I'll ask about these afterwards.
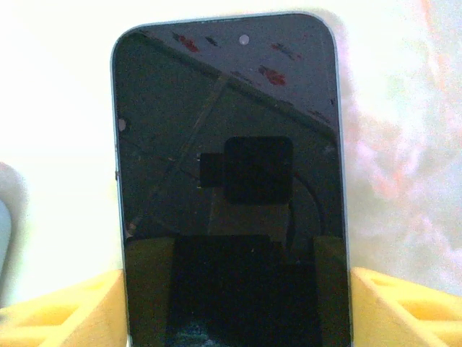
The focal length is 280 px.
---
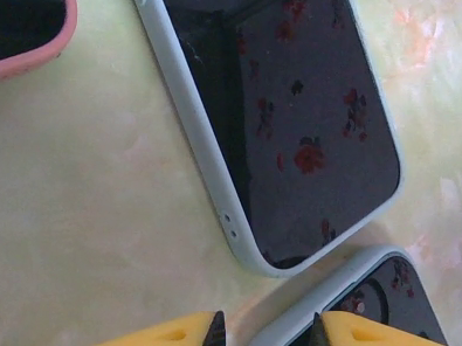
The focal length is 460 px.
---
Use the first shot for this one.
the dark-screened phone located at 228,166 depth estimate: 0.092 m
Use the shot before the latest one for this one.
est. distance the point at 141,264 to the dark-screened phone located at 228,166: 0.042 m
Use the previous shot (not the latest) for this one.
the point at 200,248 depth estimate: 0.091 m
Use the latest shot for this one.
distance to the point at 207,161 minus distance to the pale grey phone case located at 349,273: -0.021 m
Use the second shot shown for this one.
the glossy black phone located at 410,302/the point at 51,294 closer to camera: the point at 51,294
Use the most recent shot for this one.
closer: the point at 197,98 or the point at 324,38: the point at 197,98
